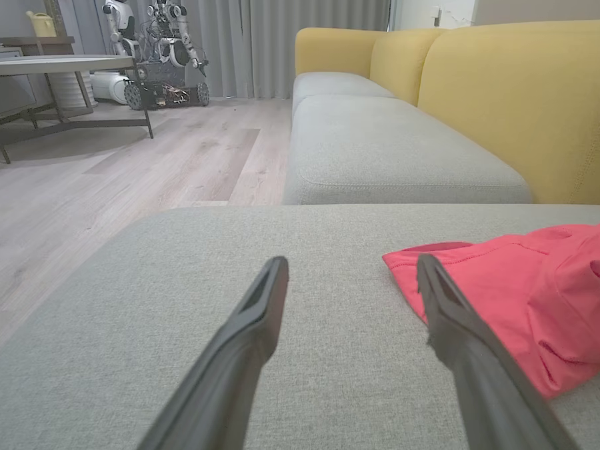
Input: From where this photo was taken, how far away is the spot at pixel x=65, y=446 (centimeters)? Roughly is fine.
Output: 21 cm, roughly.
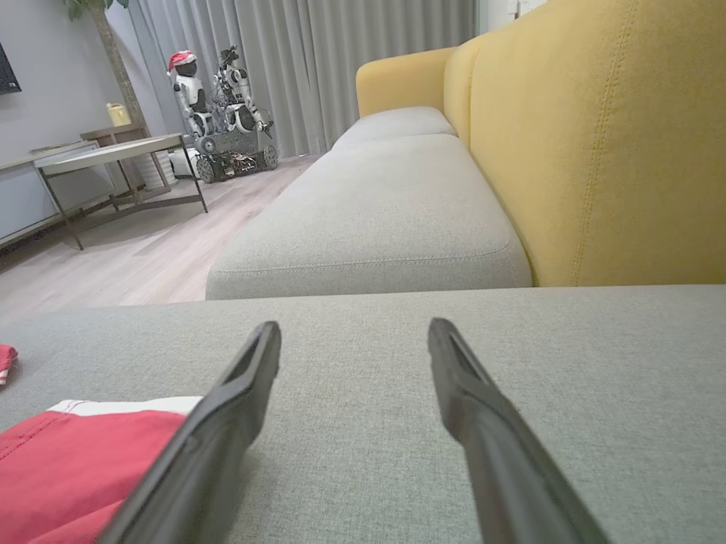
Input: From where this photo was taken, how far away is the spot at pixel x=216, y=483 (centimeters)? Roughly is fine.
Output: 7 cm, roughly.
